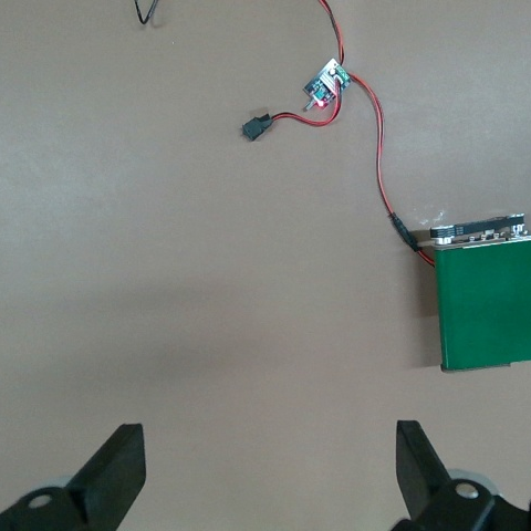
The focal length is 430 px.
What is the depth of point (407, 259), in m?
0.568
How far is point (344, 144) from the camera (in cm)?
54.3
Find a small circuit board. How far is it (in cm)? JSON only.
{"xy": [320, 89], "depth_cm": 52.3}
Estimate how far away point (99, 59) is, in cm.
52.5
